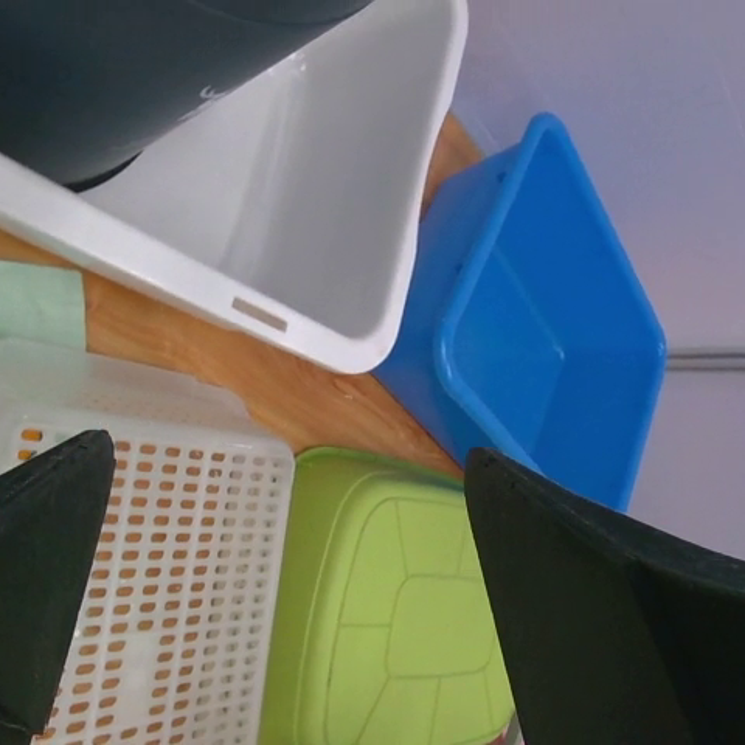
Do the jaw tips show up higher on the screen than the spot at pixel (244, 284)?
no

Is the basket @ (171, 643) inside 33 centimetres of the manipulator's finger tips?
yes

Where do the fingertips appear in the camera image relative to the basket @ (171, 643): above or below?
above

